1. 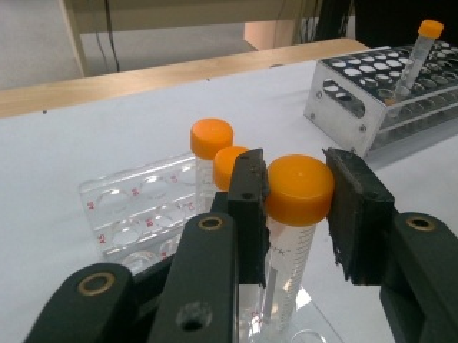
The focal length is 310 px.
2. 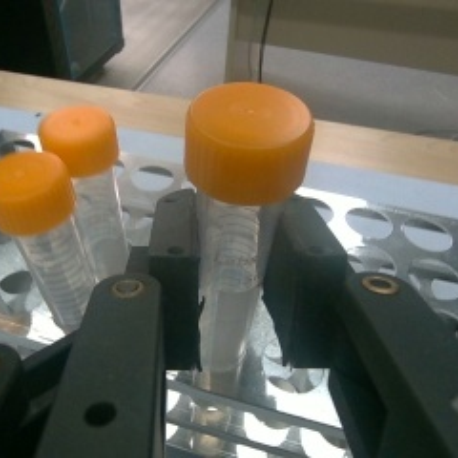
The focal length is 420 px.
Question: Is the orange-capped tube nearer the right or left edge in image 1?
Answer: Right.

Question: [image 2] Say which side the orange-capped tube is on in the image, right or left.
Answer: Left.

